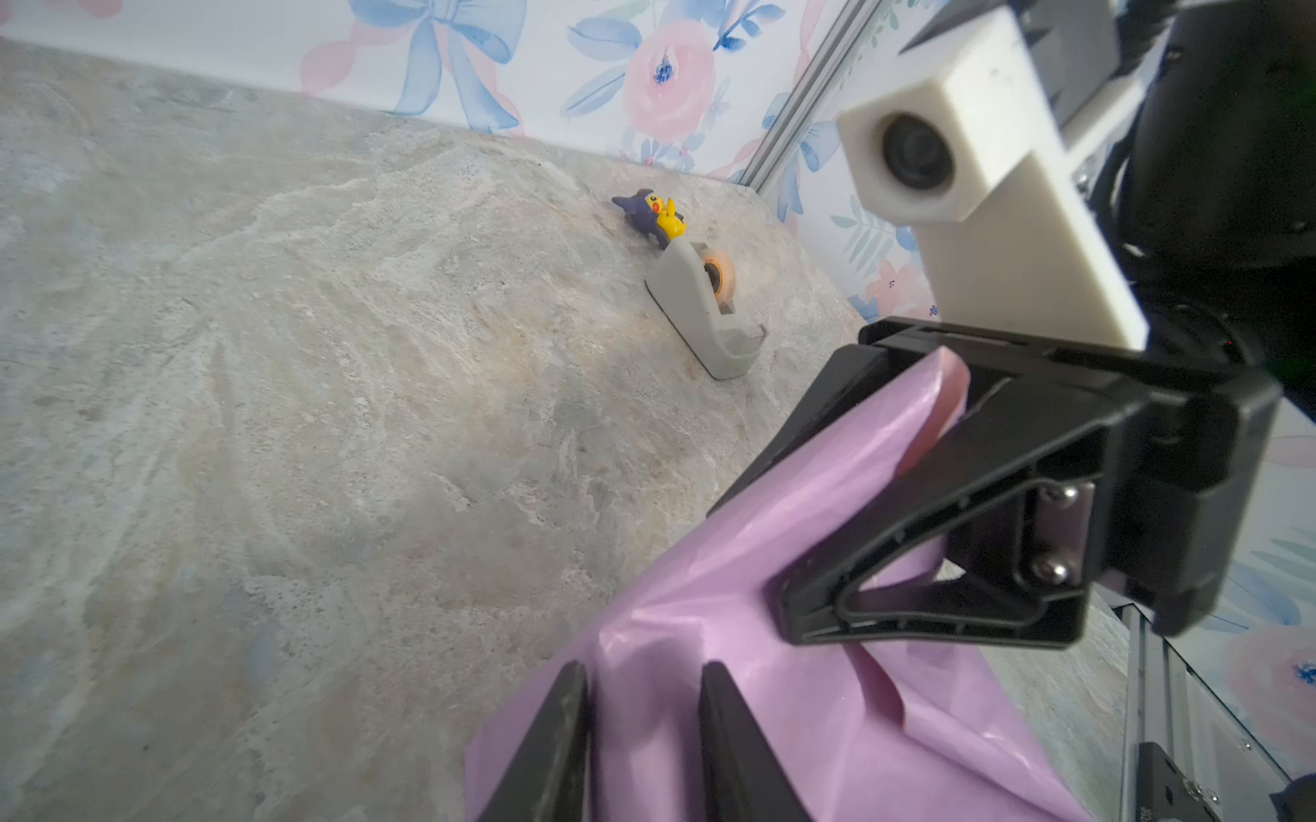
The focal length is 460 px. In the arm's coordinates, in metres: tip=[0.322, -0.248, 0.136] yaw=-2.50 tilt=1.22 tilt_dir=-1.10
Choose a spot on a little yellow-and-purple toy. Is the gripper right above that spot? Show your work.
Little yellow-and-purple toy: at (655, 218)
Where the gripper would land: (643, 687)
Error right in the picture ≈ 0.061 m
Error up in the picture ≈ 0.418 m
Picture right, in the arm's axes = (cos(yaw), sin(yaw)) = (cos(-2.50), sin(-2.50)) = (-0.801, -0.598)
Picture up, in the arm's axes = (-sin(yaw), cos(yaw)) = (0.598, -0.801)
Move = error right * picture right + error up * picture up = 0.061 * (-0.801, -0.598) + 0.418 * (0.598, -0.801) = (0.201, -0.371) m
Goal = tip + move = (0.322, -0.248) + (0.201, -0.371) = (0.523, -0.619) m
Length of the move = sqrt(0.201^2 + (-0.371)^2) = 0.422 m
Lined up (within 0.02 m)? 0.422 >= 0.02, so no
